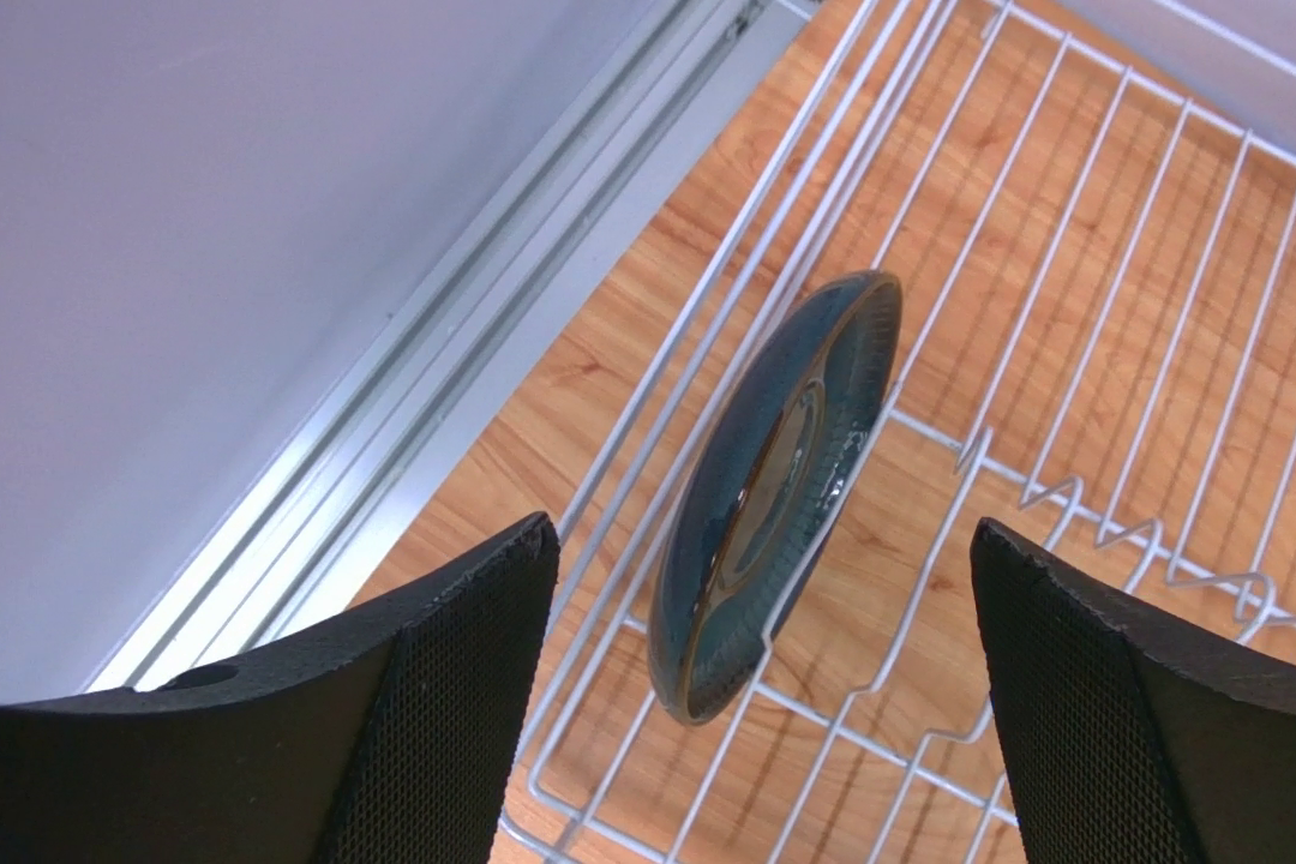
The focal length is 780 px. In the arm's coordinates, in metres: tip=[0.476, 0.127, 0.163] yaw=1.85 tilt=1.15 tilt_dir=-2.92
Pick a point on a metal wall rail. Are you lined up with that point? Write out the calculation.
Metal wall rail: pixel (347, 486)
Going straight down, the gripper lands at: (728, 578)
Offset right in the picture ≈ -0.144 m
Offset up in the picture ≈ 0.039 m
Picture right, in the arm's axes = (cos(yaw), sin(yaw)) = (cos(1.85), sin(1.85)) = (-0.276, 0.961)
Picture up, in the arm's axes = (-sin(yaw), cos(yaw)) = (-0.961, -0.276)
Move = offset right × picture right + offset up × picture up = -0.144 × (-0.276, 0.961) + 0.039 × (-0.961, -0.276) = (0.002, -0.149) m
Goal = tip + move = (0.476, 0.127) + (0.002, -0.149) = (0.478, -0.022) m
Distance to move = √(0.002² + (-0.149)²) = 0.149 m
Lined up (within 0.02 m)? 0.149 ≥ 0.02, so no
